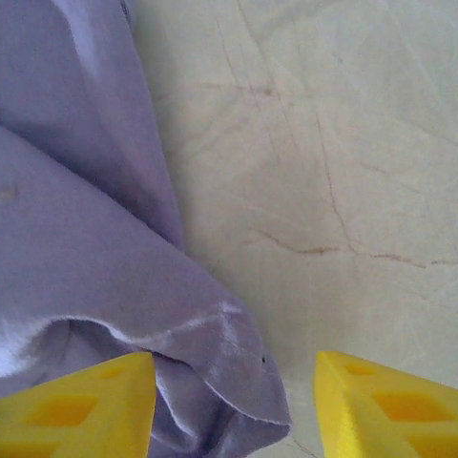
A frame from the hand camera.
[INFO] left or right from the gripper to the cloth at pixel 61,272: Left
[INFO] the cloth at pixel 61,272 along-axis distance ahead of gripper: 2.4 cm
